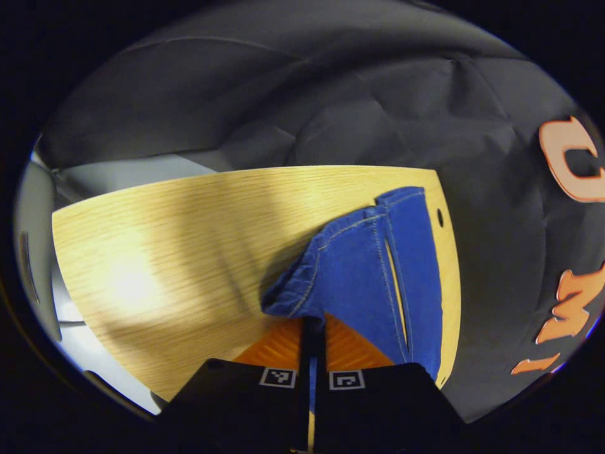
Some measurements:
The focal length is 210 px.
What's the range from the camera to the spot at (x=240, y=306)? 12.4 cm
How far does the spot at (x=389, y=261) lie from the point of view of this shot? 23.0 cm
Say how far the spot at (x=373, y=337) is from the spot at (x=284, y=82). 68.8 cm
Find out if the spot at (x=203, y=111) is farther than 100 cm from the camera no
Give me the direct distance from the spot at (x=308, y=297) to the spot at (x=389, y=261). 13.4 cm
